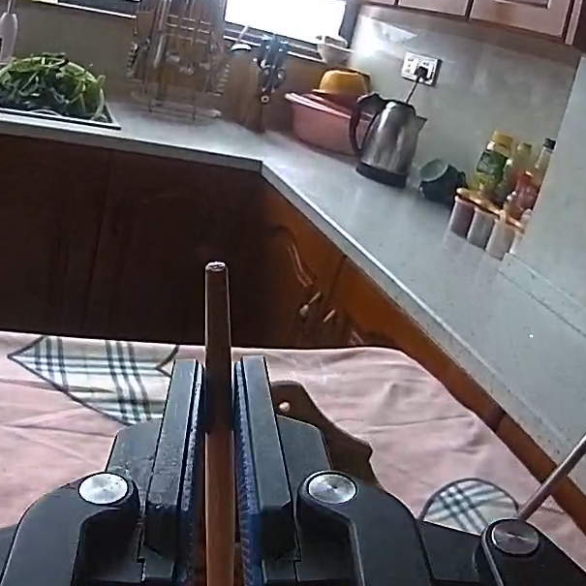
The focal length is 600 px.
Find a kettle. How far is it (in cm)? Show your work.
Pixel: (387, 143)
Opposite edges: (349, 127), (415, 149)
Size in pixels = sqrt((415 - 349)**2 + (149 - 127)**2) = 70 px
Real size ~ 19.5 cm
Depth = focal length * real size / size in pixels = 600 * 19.5 / 70 = 167.1 cm
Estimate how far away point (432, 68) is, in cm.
170.3
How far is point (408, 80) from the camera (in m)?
1.814
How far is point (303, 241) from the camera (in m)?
1.222
